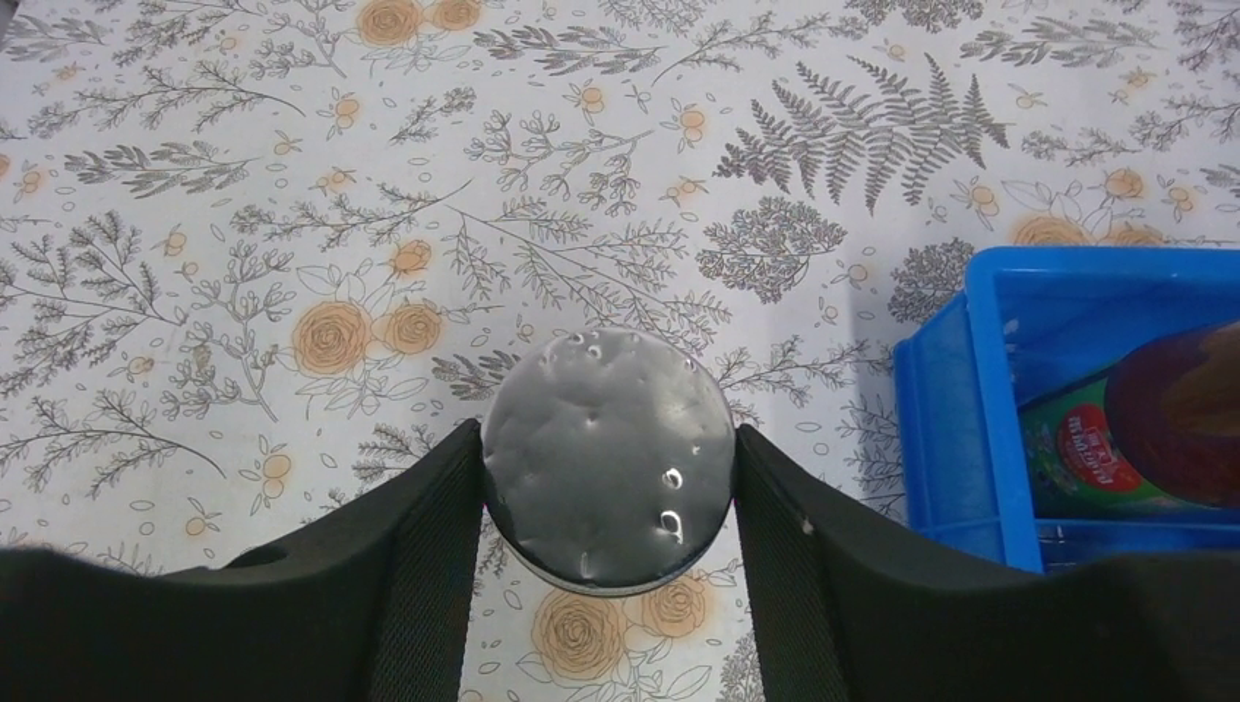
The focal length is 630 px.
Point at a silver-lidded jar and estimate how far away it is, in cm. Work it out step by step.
Pixel: (610, 458)
Edges: (608, 328), (608, 595)
Size in the image = 595 − 328 = 267 px
Actual size ≈ 5.5 cm
Distance from the camera = focal length × actual size / size in the image = 630 × 5.5 / 267 = 13.0 cm
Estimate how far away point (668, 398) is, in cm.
13.1
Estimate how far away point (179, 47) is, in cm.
37.3
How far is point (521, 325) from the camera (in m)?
0.31
